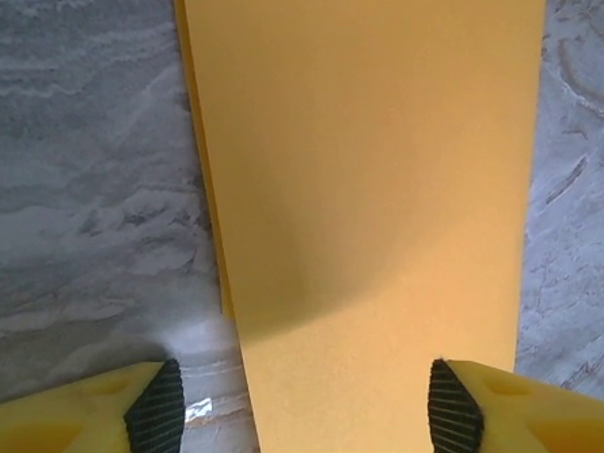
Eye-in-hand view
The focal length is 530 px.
The distance between the lens and pixel <509, 182> is 146 mm.
The z-distance from the camera to pixel <353, 255> is 115 mm.
The image puts pixel <569, 322> at a depth of 219 mm.
Pixel <354, 347> has a depth from the camera of 127 mm.
Pixel <390, 52> has a depth from the camera of 100 mm.
The vector from pixel <303, 394> to pixel <509, 182> has a length of 79 mm.
